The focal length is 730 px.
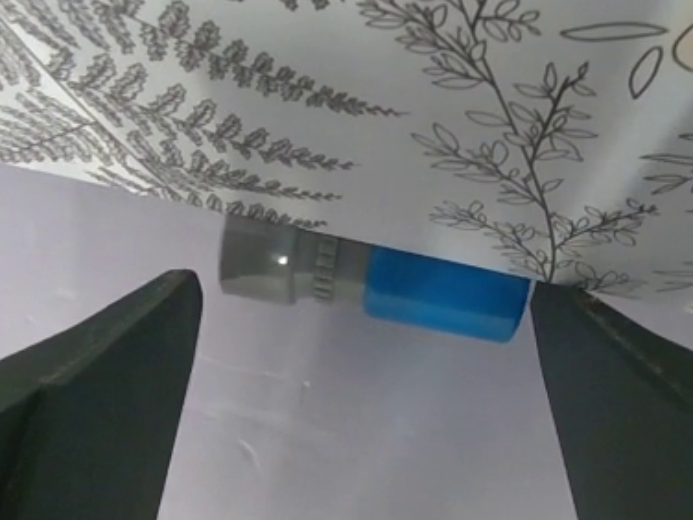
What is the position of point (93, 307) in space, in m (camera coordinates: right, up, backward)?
(-0.062, -0.011, -0.180)

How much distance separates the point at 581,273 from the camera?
0.127 m

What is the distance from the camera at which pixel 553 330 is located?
137 millimetres

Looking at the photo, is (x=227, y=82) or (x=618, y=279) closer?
(x=227, y=82)

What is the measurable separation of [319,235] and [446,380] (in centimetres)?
5.3

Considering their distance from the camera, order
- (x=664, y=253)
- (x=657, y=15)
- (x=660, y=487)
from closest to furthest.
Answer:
(x=657, y=15), (x=660, y=487), (x=664, y=253)

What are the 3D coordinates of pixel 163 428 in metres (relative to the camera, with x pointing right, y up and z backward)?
(-0.032, -0.029, -0.129)

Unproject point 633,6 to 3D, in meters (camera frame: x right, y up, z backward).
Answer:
(0.027, 0.024, -0.065)

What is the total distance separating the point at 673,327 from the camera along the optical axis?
16.9 centimetres

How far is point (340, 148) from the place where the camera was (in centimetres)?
10.6

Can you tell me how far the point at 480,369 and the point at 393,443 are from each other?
1.06 inches

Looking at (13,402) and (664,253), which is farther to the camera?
(664,253)

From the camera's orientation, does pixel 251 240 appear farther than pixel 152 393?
Yes

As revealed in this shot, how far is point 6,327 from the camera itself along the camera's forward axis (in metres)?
0.179

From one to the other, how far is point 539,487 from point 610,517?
64 millimetres

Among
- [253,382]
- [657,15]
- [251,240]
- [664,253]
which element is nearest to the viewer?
[657,15]

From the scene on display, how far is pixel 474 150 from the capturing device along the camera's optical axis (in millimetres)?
97

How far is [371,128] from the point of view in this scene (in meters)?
0.098

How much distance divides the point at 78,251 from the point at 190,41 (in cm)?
11.0

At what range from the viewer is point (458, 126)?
9.3 cm

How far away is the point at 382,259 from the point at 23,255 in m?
0.098

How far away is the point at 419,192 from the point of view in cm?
11.3

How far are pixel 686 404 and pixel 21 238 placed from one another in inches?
6.36
